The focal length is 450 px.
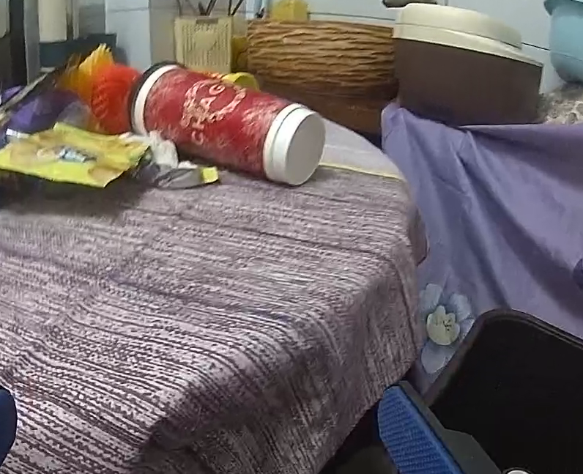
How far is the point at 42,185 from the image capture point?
0.328 metres

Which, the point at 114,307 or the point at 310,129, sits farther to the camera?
the point at 310,129

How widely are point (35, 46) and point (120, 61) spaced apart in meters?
0.239

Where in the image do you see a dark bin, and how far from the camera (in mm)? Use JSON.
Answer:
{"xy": [540, 409], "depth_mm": 503}

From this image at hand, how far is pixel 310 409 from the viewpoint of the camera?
222mm

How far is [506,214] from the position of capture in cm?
59.9

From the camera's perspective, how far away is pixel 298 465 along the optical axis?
0.233m

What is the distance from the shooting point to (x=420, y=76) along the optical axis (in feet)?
2.174

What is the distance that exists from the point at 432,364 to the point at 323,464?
1.666 feet

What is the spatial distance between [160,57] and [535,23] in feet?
3.060

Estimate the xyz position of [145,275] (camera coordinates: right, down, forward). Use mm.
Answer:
(-76, 20, 227)

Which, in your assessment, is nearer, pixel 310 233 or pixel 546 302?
pixel 310 233

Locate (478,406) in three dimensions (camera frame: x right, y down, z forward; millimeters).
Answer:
(269, 225, 557)

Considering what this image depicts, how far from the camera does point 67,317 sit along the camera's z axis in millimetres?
187

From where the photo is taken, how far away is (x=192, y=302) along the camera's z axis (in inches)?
8.27

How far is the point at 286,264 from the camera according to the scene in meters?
0.254

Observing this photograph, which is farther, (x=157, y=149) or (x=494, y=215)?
(x=494, y=215)

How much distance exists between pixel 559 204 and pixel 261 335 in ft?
1.759
